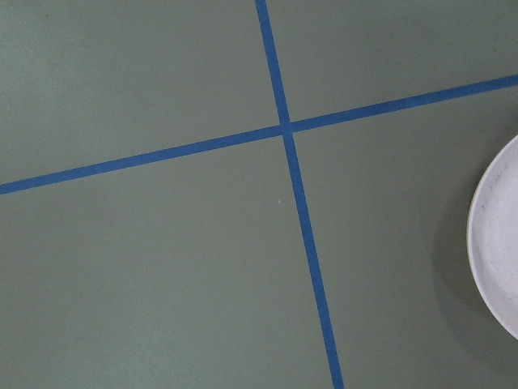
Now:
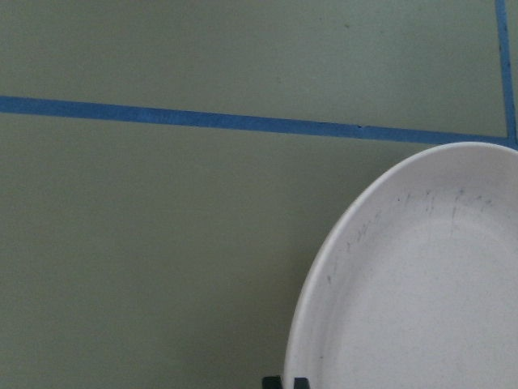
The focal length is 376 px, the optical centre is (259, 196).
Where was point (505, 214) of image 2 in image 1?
out of view
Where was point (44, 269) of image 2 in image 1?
[377, 210]
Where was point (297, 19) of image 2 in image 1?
out of view
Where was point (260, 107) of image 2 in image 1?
[485, 73]
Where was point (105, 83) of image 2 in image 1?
[381, 88]
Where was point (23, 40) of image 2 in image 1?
[327, 76]
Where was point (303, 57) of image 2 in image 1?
[511, 25]
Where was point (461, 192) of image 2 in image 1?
out of view
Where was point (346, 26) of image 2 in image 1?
out of view
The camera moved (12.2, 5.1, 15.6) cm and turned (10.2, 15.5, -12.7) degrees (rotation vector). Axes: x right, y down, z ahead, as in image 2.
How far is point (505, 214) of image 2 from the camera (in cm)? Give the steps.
Same point in image 1: out of view, so can't triangulate
Depth by eye ~ 23.2 cm
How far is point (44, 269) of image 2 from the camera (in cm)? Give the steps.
Same point in image 1: (377, 210)
Lens distortion: small
Without the rotation = (377, 210) rotated by (-10.2, -15.5, 12.7) degrees = (261, 290)
Parallax in x = 261 - 44 = 217 px
Pixels from centre = 261 - 259 = 2 px
Depth = (focal length * move right - pixels from centre * move ahead) / parallax = (376 * 12.2 - 2 * 15.6) / 217 = (4587.2 - 31.2) / 217 = 4556 / 217 = 21.0 cm
